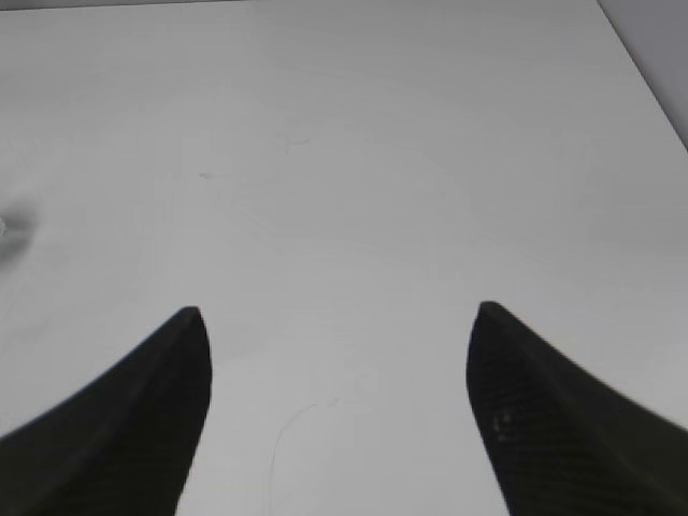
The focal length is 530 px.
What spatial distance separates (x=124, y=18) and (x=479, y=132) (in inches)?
15.17

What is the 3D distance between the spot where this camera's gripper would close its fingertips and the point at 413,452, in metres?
0.149

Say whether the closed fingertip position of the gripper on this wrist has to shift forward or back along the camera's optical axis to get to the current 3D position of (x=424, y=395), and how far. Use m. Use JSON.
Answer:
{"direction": "forward", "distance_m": 0.143}

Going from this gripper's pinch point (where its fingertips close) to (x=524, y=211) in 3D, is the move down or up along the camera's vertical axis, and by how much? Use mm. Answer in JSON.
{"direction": "up", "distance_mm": 43}

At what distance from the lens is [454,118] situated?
418 mm

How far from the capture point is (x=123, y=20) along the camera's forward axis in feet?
1.780

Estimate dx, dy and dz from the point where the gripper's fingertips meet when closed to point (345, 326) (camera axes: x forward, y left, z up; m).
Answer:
(0.171, -0.001, -0.023)

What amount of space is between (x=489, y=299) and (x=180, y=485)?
0.765 ft

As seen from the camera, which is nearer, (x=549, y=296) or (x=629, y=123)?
(x=549, y=296)

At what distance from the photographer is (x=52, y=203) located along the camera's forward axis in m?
0.366

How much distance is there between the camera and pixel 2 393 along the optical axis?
0.891 ft

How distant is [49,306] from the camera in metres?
0.307

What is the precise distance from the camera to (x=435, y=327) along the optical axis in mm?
290

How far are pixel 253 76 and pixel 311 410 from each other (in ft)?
1.035

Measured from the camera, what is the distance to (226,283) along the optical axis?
12.40 inches

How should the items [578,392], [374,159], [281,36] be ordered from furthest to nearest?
[281,36] → [374,159] → [578,392]

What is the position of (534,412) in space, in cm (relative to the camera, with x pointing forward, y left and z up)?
(8.9, -3.1, -2.9)

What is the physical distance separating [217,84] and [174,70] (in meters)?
0.049

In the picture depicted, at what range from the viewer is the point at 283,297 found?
12.07 inches

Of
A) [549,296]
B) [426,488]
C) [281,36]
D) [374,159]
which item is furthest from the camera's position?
[281,36]

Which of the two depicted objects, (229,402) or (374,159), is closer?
(229,402)

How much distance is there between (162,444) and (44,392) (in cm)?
22.2

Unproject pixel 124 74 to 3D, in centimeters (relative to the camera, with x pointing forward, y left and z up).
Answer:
(47.9, 20.0, 14.8)

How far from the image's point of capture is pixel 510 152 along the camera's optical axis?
387mm

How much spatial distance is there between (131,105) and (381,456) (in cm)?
35.1

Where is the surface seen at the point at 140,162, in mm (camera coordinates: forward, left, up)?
(394, 153, 56)

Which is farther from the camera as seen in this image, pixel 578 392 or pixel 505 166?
pixel 505 166
